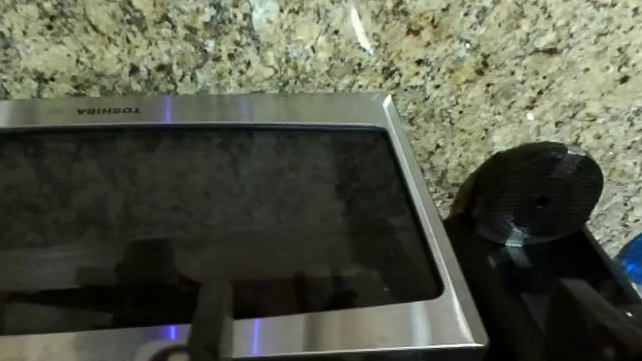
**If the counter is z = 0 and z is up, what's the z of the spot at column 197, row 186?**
0.144 m

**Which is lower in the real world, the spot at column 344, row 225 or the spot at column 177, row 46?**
the spot at column 177, row 46

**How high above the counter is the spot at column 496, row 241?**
0.038 m

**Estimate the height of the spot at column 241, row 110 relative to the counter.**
0.058 m

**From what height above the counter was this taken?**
0.460 m

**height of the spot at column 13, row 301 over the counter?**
0.242 m

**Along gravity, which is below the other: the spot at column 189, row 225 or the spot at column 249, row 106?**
the spot at column 249, row 106

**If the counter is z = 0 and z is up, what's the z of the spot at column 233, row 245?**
0.205 m

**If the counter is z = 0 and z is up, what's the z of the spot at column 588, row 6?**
0.000 m

